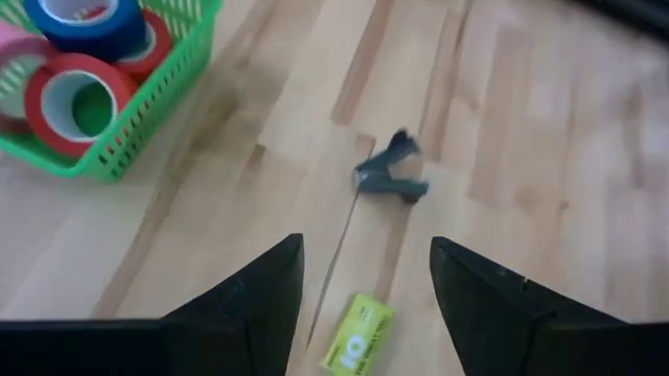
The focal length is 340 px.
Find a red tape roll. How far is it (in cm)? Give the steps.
Position in the image: (73, 71)
Edge pixels: (42, 140), (101, 61)
Size in the image = √((101 - 42)² + (140 - 61)²) = 99 px
True size ≈ 6.1 cm
Distance from the camera = focal length × true size / size in the image = 340 × 6.1 / 99 = 20.9 cm
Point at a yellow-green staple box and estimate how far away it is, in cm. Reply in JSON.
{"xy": [356, 346], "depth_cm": 23.1}
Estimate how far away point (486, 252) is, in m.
0.281
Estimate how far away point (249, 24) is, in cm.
30.7
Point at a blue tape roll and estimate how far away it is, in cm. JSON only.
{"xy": [106, 36], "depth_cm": 21.0}
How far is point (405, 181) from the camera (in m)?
0.265
